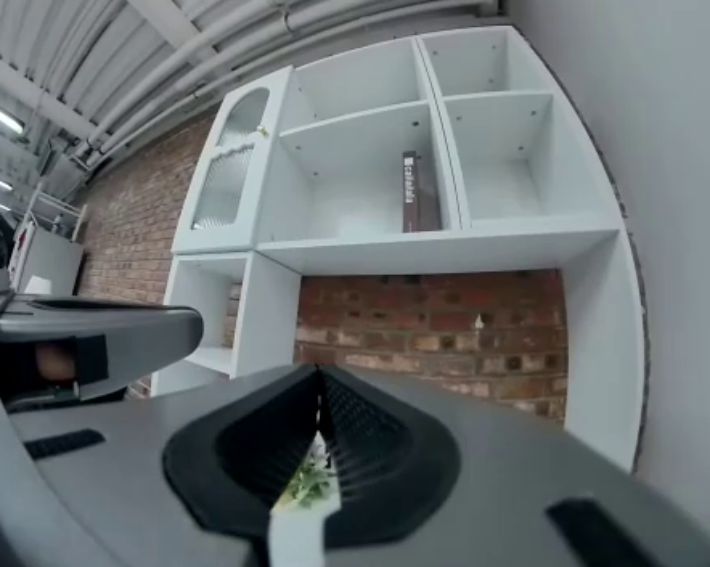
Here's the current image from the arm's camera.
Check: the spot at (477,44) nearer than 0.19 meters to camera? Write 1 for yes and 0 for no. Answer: 0
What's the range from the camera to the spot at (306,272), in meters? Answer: 0.665
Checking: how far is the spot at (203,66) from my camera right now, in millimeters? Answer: 943
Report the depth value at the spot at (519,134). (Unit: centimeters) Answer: 49.2
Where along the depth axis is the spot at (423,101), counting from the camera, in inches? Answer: 17.5
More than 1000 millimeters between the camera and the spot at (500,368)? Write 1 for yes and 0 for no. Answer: 0
